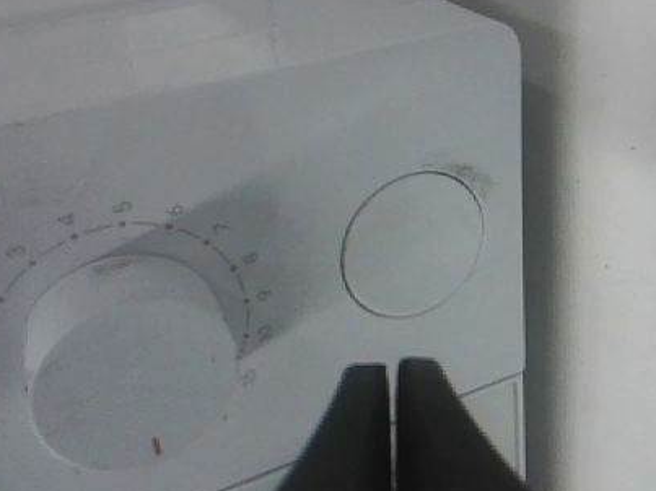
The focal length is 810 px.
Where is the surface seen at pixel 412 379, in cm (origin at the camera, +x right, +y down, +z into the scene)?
(1.1, 1.8, 11.1)

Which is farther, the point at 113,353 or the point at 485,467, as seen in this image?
the point at 113,353

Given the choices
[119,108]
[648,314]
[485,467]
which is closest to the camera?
[485,467]

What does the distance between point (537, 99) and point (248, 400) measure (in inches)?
3.87

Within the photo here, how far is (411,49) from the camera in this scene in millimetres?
161

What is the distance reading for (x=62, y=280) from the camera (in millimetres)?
151

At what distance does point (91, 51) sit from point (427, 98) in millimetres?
72

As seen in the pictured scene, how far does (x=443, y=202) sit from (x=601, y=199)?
37mm

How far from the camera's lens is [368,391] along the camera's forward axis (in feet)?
0.342

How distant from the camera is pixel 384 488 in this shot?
87 mm

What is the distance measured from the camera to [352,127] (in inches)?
6.29

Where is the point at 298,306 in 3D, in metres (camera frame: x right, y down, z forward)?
(-0.006, 0.013, 0.172)

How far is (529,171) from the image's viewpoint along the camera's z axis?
8.12 inches

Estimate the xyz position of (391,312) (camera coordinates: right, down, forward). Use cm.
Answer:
(1.4, 1.5, 18.1)

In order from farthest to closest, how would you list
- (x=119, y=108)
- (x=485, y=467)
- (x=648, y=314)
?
(x=648, y=314)
(x=119, y=108)
(x=485, y=467)

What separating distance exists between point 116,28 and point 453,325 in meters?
0.105

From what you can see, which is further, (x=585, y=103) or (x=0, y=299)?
(x=585, y=103)

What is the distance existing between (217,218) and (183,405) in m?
0.035

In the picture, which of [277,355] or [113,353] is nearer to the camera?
[113,353]

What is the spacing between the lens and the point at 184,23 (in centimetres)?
19.3

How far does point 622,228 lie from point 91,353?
111 millimetres

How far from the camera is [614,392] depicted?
0.622 ft

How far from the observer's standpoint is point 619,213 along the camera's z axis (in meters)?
0.174
